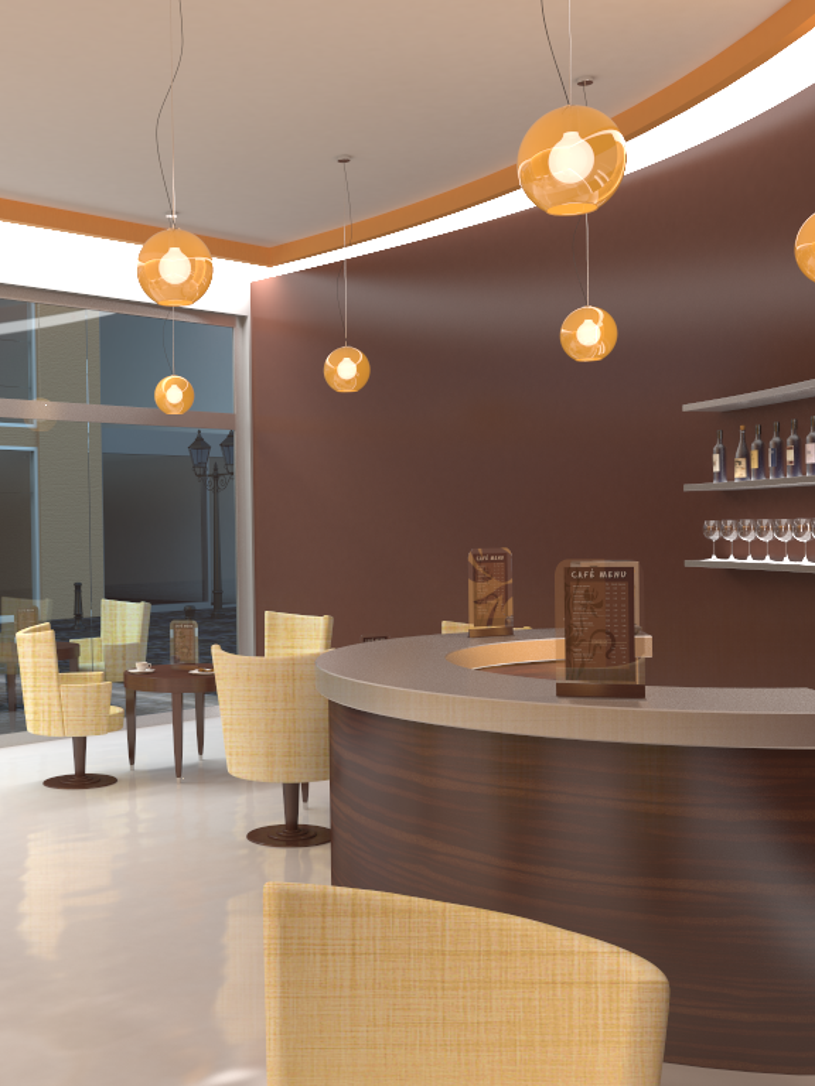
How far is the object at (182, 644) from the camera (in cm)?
846.9
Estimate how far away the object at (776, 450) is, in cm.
641.6
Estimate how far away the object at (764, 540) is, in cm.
650.3
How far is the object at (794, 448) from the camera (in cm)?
625.6
